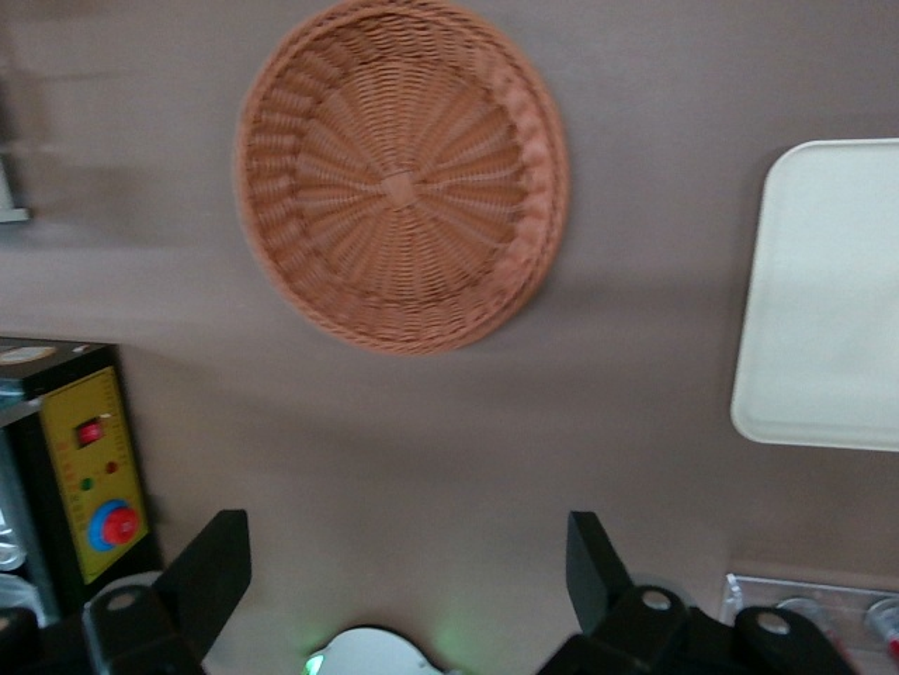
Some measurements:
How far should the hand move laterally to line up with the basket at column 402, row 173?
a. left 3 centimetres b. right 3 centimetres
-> a. left 3 centimetres
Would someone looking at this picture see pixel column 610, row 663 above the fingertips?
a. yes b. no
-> b. no
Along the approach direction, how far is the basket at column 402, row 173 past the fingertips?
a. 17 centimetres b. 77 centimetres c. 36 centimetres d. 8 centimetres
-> c. 36 centimetres
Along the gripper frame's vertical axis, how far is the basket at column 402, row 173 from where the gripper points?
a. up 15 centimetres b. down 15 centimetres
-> a. up 15 centimetres
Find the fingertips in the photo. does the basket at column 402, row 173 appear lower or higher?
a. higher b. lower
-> a. higher
